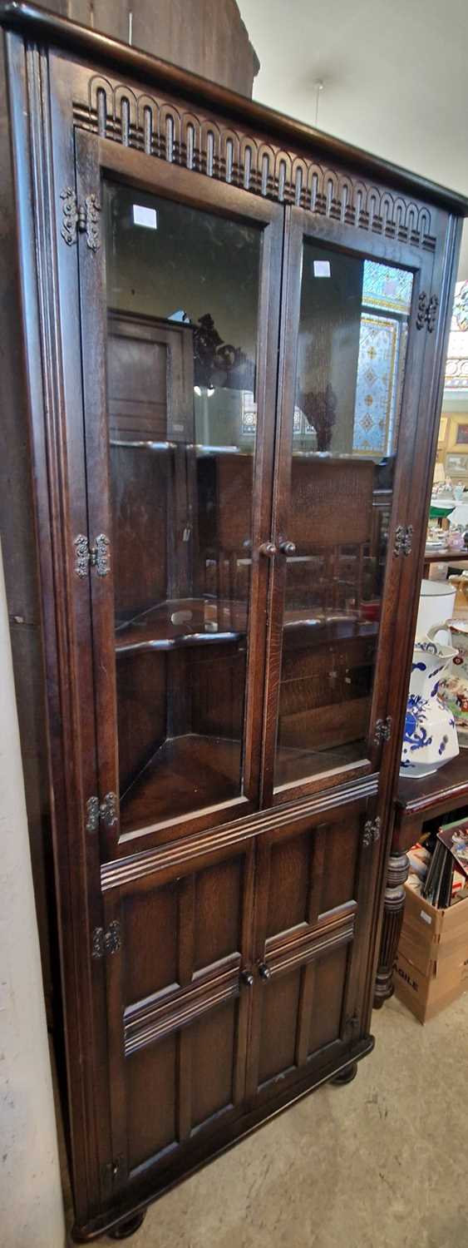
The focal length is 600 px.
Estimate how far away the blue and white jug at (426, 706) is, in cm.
153.4
